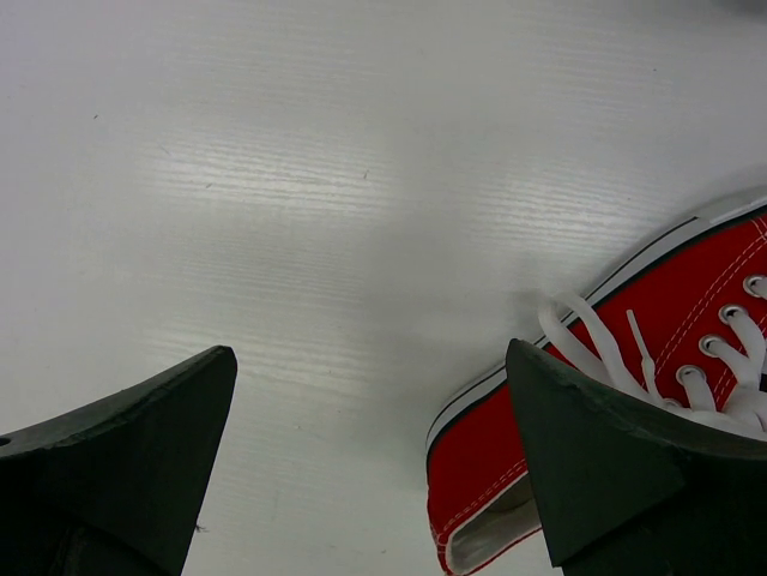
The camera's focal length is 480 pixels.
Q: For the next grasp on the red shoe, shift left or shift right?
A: right
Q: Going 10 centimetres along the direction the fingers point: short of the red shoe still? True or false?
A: false
